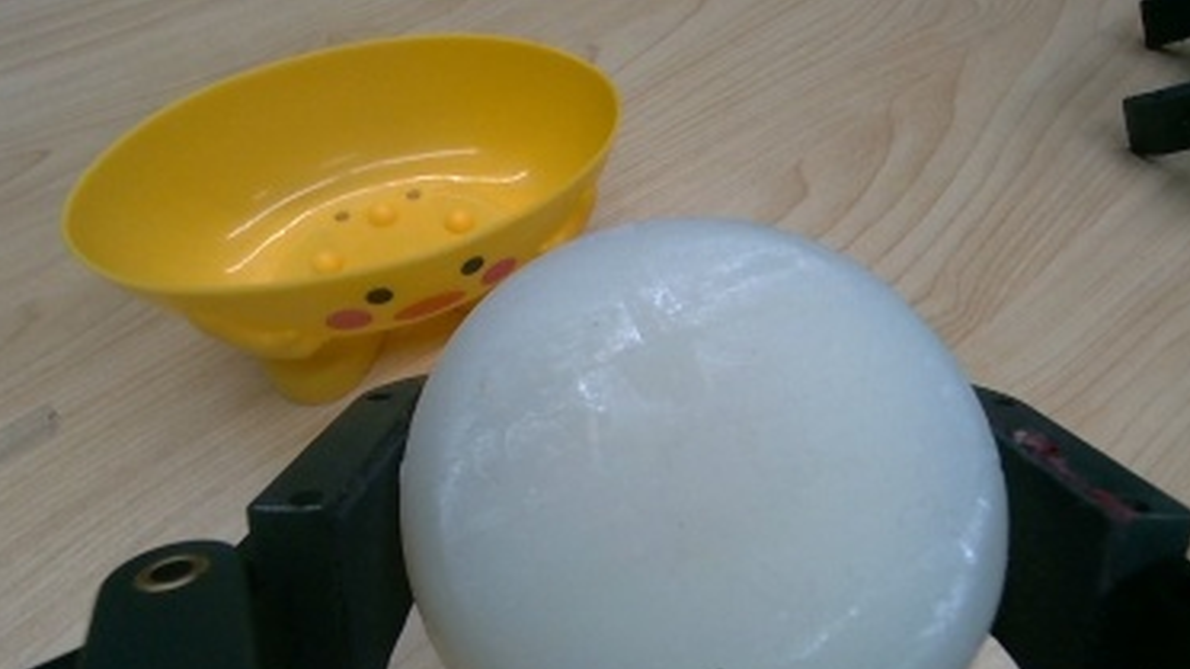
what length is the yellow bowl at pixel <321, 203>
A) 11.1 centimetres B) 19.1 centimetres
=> A
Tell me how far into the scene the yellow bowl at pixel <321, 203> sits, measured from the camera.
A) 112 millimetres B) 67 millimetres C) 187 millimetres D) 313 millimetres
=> C
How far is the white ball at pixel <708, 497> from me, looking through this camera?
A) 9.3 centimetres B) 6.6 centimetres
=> B
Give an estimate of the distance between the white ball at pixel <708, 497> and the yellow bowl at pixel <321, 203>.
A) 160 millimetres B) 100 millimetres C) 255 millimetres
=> A
